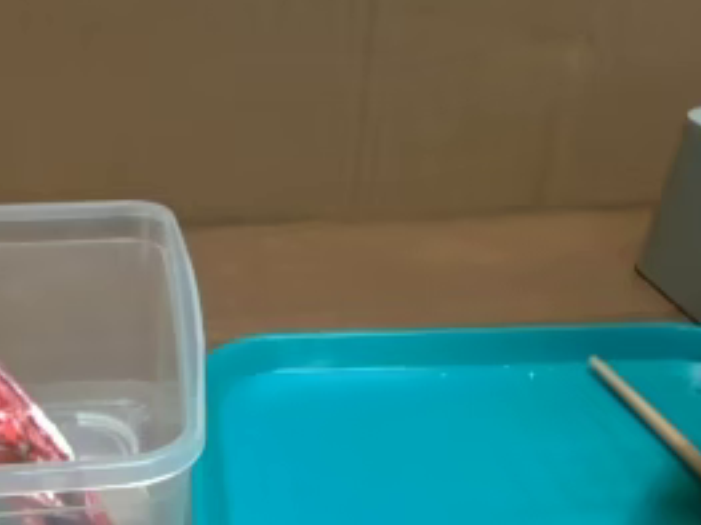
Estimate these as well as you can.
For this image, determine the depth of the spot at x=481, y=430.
~40.6 cm
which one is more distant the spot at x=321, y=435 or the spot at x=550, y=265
the spot at x=550, y=265
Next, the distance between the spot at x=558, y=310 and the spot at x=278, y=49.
~24.3 cm
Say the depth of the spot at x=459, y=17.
~59.9 cm
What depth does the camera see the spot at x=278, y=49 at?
~57.9 cm
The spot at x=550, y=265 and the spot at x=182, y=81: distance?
~27.0 cm
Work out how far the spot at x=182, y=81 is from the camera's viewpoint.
~57.5 cm
